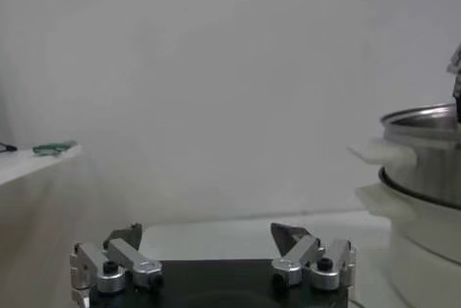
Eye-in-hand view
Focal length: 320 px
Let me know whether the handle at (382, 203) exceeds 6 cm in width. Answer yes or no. No
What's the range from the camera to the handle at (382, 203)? Roughly 36.9 cm from the viewpoint.
